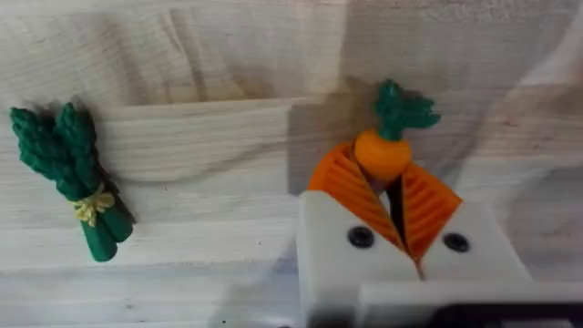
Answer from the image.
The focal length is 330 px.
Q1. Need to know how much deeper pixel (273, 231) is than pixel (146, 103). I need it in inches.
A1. 2 inches

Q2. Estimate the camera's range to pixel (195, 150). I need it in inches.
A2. 7 inches

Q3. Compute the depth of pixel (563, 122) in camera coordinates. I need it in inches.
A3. 7 inches

